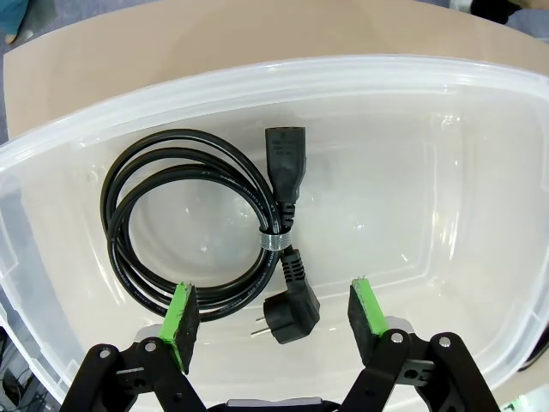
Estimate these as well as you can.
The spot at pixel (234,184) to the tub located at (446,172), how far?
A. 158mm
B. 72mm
A.

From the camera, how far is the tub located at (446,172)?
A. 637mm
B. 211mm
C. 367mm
B.

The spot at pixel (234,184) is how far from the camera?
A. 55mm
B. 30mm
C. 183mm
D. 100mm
C.

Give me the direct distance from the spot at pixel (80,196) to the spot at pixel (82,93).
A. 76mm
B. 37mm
A.

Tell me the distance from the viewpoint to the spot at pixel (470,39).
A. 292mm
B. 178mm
B.

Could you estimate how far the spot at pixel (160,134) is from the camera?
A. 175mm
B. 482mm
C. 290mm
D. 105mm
A.

